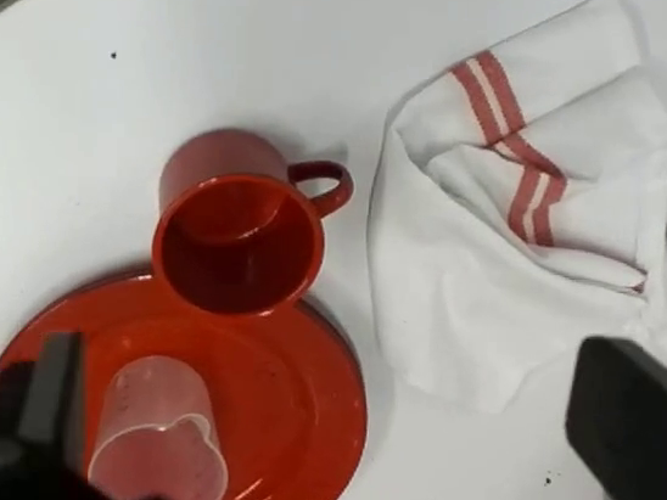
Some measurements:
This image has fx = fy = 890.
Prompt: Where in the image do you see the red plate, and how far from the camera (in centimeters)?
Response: column 302, row 409, 62.6 centimetres

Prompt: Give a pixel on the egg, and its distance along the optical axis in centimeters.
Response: No egg in view, so I can't say.

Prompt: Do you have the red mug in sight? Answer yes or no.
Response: yes

